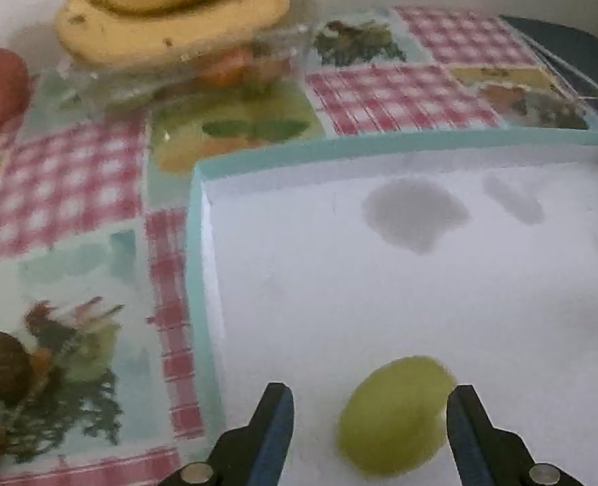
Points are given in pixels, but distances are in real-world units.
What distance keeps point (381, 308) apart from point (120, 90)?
0.220 meters

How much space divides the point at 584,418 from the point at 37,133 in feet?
1.369

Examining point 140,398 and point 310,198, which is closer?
point 140,398

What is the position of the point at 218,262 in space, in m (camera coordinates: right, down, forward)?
(-0.040, 0.009, 0.204)

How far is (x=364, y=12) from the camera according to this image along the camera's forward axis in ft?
1.263

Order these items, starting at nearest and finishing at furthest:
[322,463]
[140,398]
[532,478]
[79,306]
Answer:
[532,478] → [322,463] → [140,398] → [79,306]

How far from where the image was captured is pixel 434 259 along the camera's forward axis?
0.205 m

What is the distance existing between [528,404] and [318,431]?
9.8 cm

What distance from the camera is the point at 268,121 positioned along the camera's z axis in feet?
0.893

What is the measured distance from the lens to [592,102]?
31.9cm

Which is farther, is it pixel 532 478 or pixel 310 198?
pixel 310 198

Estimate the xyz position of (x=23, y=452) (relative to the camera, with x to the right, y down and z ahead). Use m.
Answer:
(-0.142, 0.096, 0.155)

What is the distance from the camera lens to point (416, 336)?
0.182 meters

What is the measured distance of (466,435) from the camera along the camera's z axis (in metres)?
0.086

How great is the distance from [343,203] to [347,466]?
13.3 centimetres

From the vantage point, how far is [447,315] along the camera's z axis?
0.615ft

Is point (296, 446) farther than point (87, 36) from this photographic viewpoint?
No

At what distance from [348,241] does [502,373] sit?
0.326ft

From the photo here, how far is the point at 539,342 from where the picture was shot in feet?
0.584

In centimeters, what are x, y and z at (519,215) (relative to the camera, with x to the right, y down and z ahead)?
(12.8, -1.8, 22.2)

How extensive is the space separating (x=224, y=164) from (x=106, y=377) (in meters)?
0.118

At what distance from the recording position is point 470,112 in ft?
0.911

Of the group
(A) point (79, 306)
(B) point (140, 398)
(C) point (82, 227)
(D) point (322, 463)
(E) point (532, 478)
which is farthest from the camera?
(C) point (82, 227)
